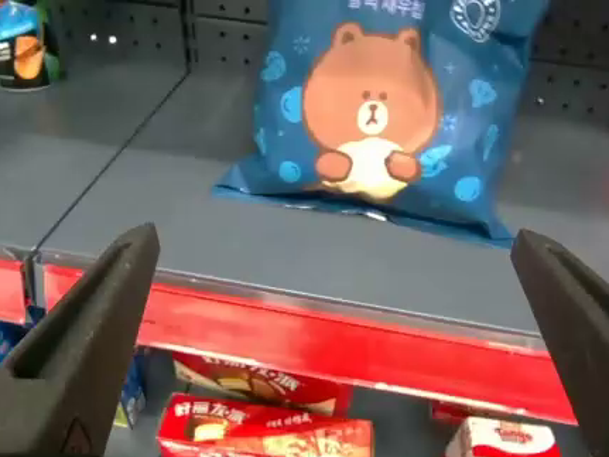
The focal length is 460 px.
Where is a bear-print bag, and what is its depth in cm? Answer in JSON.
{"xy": [390, 78], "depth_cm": 27.1}
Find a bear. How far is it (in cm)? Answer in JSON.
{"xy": [372, 108], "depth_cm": 27.7}
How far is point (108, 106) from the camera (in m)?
0.412
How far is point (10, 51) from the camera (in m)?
0.394
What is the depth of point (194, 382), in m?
0.631
